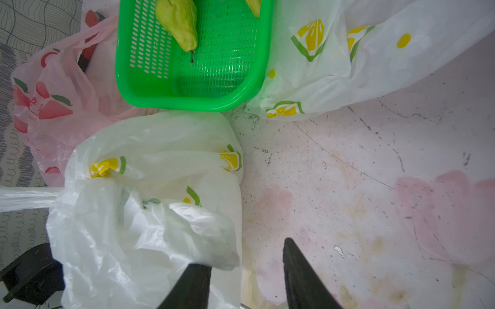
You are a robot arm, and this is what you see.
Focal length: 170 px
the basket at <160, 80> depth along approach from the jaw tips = 29.6 cm
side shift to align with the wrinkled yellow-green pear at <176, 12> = left 11.9 cm
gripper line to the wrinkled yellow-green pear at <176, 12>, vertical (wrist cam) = up 15.3 cm
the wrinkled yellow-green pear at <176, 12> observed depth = 29.0 cm
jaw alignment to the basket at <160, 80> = left 16.8 cm, up 5.1 cm
